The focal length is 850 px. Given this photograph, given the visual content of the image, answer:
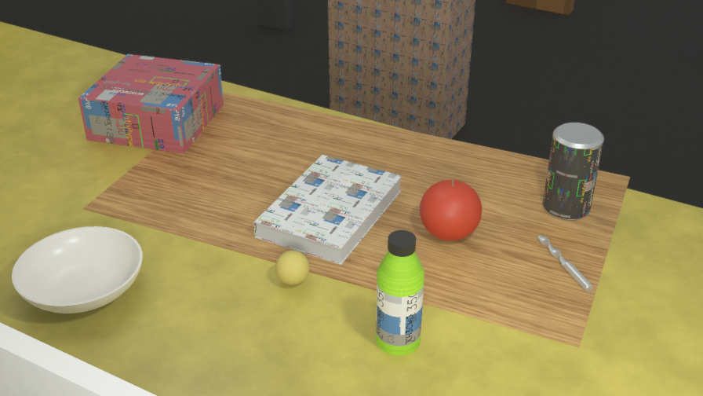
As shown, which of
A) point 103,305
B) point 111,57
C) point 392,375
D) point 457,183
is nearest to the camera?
point 392,375

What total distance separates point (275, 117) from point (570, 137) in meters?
0.515

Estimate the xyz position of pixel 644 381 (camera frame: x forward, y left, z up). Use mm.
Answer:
(924, -320, -200)

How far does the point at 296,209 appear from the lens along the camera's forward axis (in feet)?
3.767

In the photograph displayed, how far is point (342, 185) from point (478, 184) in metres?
0.206

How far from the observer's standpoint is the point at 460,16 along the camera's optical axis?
8.874 ft

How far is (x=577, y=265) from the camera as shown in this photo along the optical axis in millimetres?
1088

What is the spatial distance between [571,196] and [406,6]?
166.0cm

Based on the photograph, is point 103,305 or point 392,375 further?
point 103,305

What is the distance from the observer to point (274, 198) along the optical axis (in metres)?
1.217

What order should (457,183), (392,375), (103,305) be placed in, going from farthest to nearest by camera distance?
(457,183) → (103,305) → (392,375)

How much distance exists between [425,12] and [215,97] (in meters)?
1.396

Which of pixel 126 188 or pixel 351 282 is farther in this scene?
pixel 126 188

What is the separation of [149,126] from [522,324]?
0.651 meters

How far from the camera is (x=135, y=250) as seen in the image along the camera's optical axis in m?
1.069

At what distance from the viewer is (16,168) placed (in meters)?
1.287

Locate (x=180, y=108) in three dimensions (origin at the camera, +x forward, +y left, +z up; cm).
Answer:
(128.1, 25.9, 13.5)

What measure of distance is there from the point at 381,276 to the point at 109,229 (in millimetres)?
392

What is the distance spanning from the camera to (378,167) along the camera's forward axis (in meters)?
1.284

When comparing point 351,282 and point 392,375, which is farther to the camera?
point 351,282

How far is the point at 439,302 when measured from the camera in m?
1.030

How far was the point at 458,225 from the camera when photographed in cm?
109.0

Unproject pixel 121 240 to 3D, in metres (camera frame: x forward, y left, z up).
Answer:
(1.088, 0.296, -0.054)
